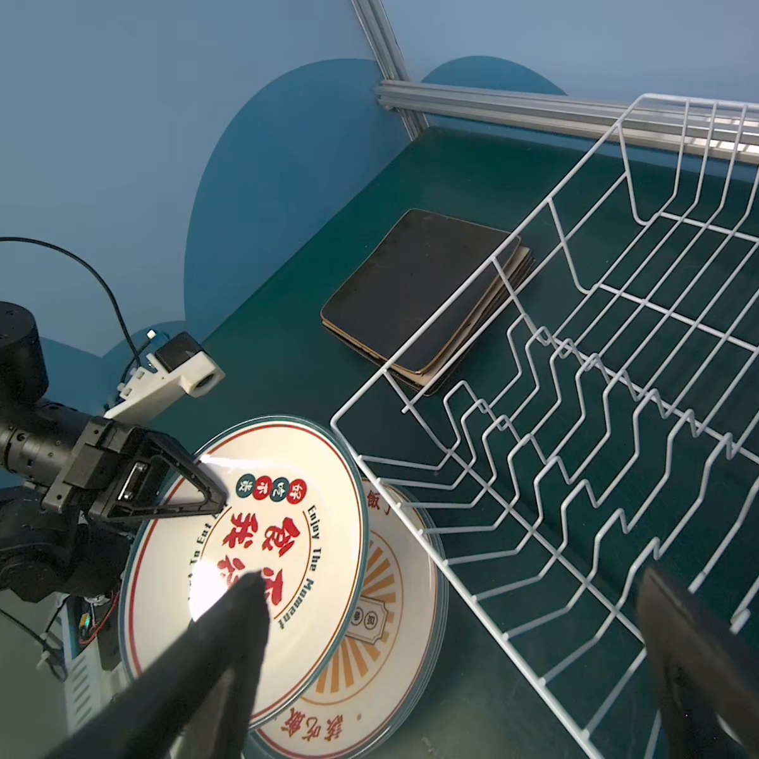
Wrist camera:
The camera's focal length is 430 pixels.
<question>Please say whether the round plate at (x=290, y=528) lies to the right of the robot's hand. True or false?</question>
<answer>false</answer>
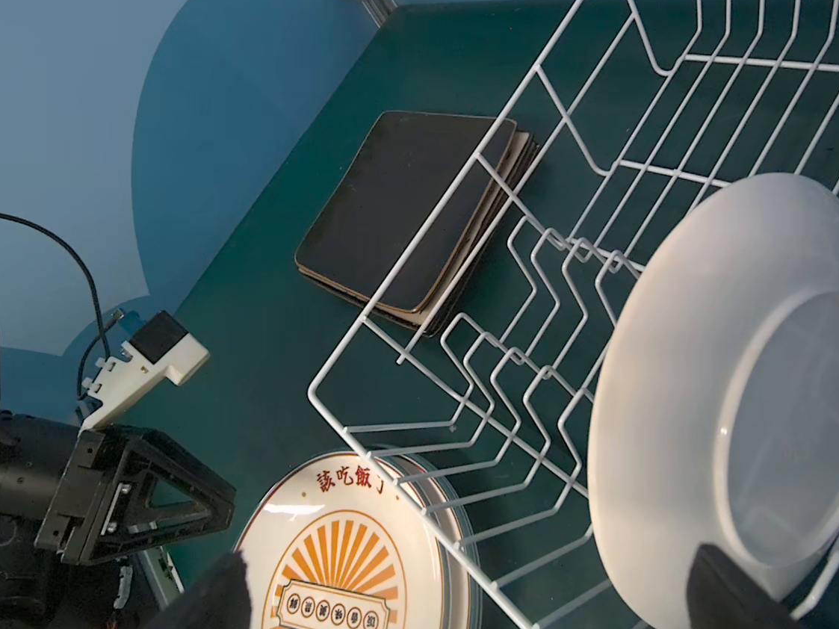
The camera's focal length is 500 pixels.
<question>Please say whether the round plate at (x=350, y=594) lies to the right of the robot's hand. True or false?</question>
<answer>false</answer>
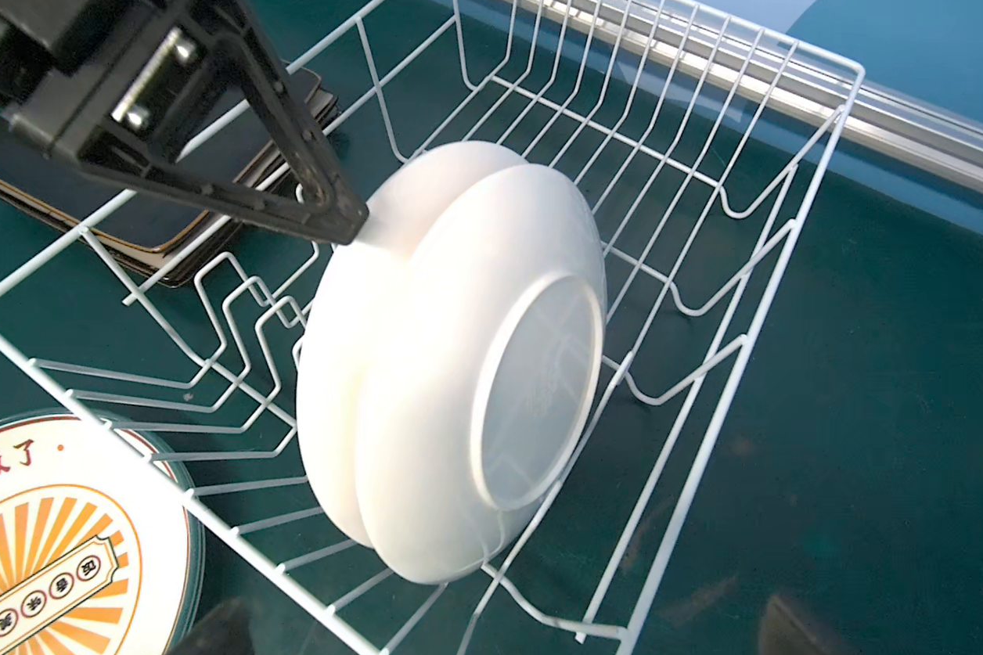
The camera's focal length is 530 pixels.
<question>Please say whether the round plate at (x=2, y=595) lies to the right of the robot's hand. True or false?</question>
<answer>false</answer>
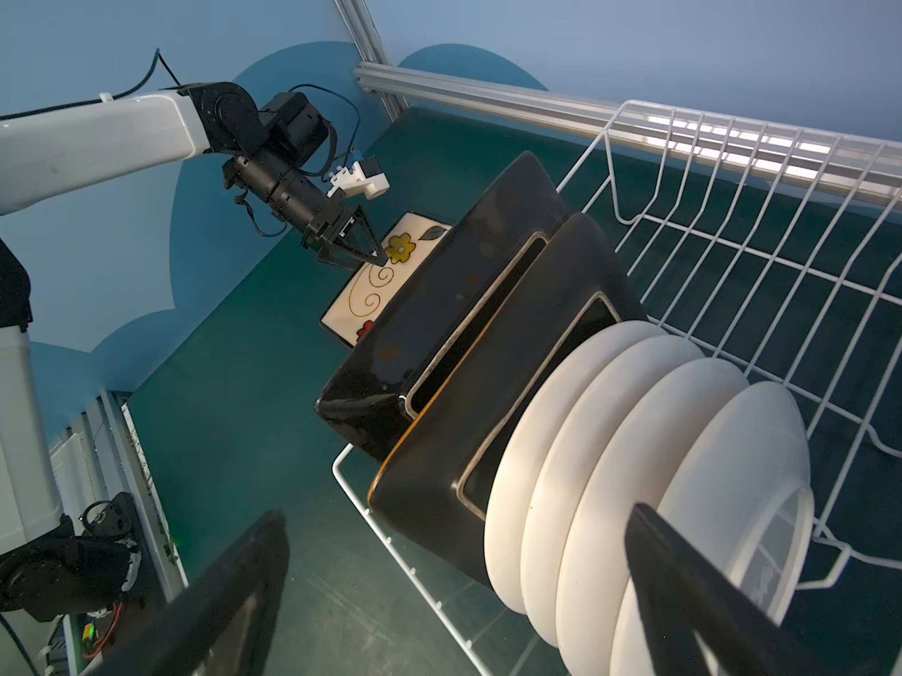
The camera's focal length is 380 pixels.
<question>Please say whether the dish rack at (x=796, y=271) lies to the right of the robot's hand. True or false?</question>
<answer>true</answer>
